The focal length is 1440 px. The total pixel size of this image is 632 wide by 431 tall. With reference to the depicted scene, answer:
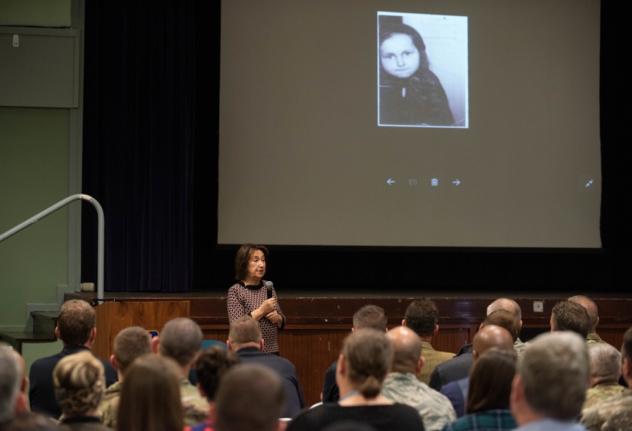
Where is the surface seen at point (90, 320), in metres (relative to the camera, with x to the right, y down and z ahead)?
(-0.98, 0.45, 6.23)

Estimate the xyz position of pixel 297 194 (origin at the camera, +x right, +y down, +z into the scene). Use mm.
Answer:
(-164, -187, 13078)

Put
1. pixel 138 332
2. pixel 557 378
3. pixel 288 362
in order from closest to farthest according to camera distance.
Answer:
pixel 557 378 → pixel 138 332 → pixel 288 362

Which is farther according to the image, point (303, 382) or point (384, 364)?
point (303, 382)

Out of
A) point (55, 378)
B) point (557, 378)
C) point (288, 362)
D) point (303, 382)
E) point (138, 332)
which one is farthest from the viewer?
point (303, 382)

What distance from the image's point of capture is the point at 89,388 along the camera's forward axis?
410cm

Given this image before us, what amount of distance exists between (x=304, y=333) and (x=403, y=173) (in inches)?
101

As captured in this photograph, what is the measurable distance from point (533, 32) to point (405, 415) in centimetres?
978

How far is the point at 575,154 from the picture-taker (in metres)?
13.8

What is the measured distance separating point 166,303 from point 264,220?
239 centimetres

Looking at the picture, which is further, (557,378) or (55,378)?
(55,378)

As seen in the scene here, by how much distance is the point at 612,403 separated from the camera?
189 inches

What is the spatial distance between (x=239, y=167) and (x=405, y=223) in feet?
5.33

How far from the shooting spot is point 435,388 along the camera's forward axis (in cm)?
654

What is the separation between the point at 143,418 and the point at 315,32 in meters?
9.79

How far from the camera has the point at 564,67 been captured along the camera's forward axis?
13.8 metres

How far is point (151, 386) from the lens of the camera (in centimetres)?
356

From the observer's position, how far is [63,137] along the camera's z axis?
40.7 feet

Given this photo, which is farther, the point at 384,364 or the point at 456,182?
the point at 456,182

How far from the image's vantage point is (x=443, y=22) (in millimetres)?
13281

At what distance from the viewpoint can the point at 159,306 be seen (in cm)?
1075

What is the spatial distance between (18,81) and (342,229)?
3188 mm

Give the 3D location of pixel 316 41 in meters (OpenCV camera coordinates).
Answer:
(0.01, -1.58, 13.08)
